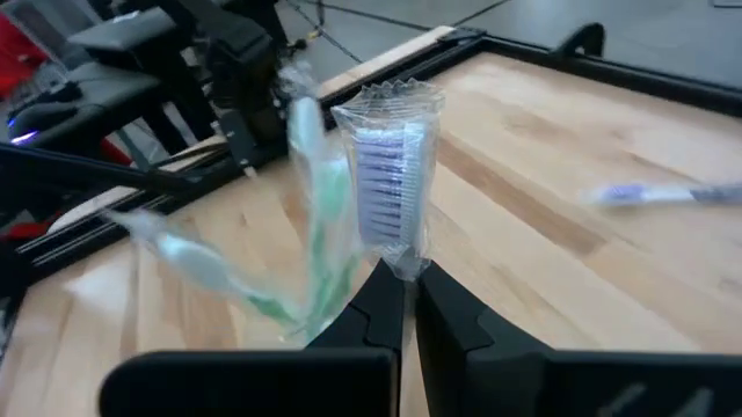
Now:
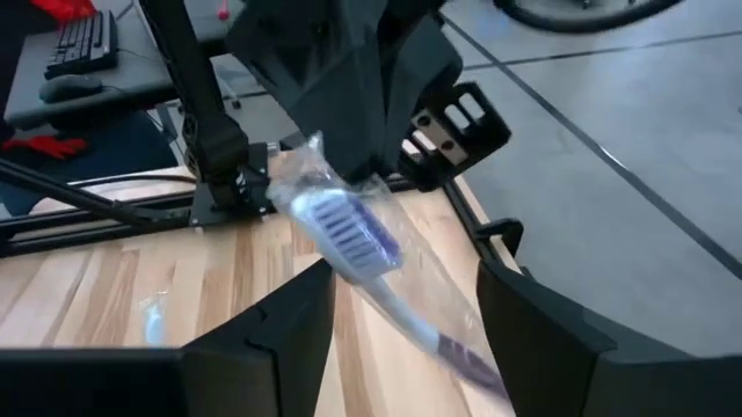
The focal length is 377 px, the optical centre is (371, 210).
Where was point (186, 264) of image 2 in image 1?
[255, 208]
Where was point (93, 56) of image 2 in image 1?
[54, 90]
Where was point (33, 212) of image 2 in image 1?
[51, 230]
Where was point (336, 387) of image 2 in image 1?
[515, 224]
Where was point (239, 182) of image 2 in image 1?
[276, 104]
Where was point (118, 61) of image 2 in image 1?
[80, 90]
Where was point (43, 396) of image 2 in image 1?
on the gripper
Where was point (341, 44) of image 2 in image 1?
moved
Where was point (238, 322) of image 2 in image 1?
on the gripper
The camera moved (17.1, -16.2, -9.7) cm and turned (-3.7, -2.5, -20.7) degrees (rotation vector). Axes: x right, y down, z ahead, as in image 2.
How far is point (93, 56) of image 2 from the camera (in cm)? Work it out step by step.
In image 1: (54, 90)
Lens distortion: small
Without the rotation = (54, 90) rotated by (3.7, 2.5, 20.7) degrees = (138, -35)
Disparity in y = -35 - 56 = -91 px
Pixels from centre = -35 - 210 = -245 px
Depth = (focal length × move down - pixels from centre × move ahead) / disparity = (377 × (-16.2) - (-245) × (-9.7)) / (-91) = (-6107.4 - 2376.5) / (-91) = -8483.9 / (-91) = 93.2 cm
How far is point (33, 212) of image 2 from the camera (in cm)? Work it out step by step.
In image 1: (51, 230)
Lens distortion: small
Without the rotation = (51, 230) rotated by (3.7, 2.5, 20.7) degrees = (93, 97)
Disparity in y = 97 - 212 = -115 px
Pixels from centre = 97 - 210 = -113 px
Depth = (focal length × move down - pixels from centre × move ahead) / disparity = (377 × (-16.2) - (-113) × (-9.7)) / (-115) = (-6107.4 - 1096.1) / (-115) = -7203.5 / (-115) = 62.6 cm
